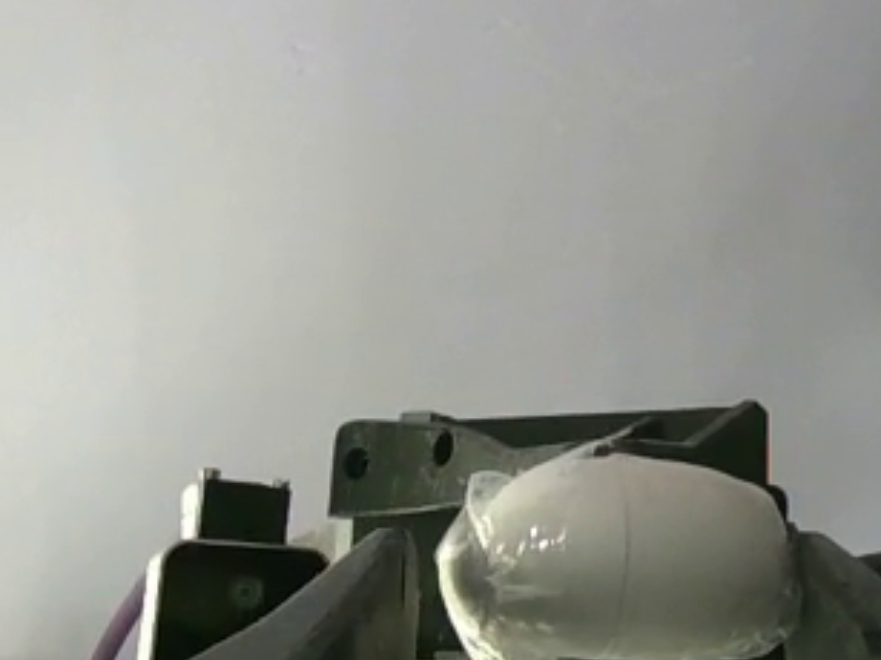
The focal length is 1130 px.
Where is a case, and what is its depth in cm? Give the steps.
Location: (627, 549)
Edge pixels: (440, 571), (789, 544)
Span in the image = √((789 - 440)² + (571 - 544)²) = 350 px
True span ≈ 4.2 cm
Distance = focal length · true span / span in the image = 1130 · 4.2 / 350 = 13.6 cm
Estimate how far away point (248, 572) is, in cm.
27.6
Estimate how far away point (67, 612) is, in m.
0.78
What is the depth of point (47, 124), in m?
0.65
